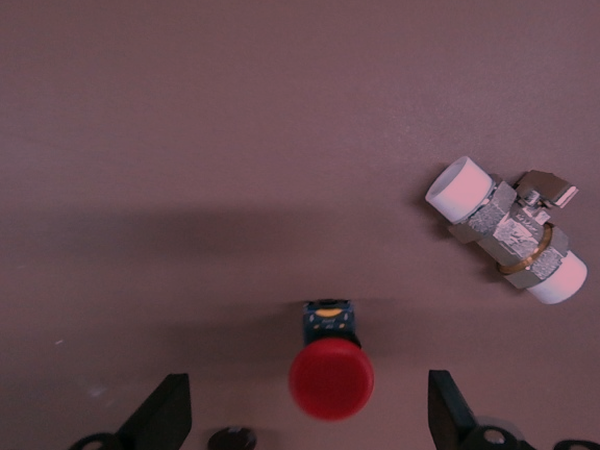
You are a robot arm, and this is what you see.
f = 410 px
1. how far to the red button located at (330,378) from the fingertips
1.8 centimetres
